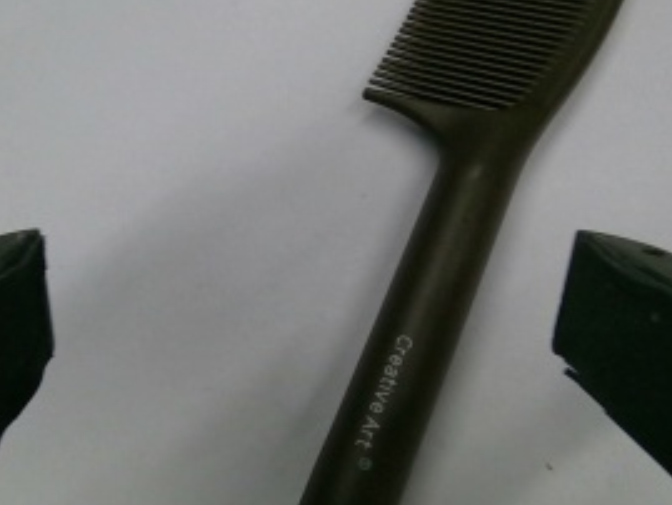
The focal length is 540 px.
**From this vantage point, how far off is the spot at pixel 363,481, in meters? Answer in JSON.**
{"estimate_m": 0.110}

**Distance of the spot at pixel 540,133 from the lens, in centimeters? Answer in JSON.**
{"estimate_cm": 14.2}

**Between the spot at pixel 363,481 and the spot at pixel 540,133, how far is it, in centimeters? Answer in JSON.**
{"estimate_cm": 9.3}

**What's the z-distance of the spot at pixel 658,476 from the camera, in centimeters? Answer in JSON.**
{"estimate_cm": 12.3}

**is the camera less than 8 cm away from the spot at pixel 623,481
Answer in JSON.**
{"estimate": false}

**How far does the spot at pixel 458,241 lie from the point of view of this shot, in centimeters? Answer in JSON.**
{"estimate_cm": 12.9}

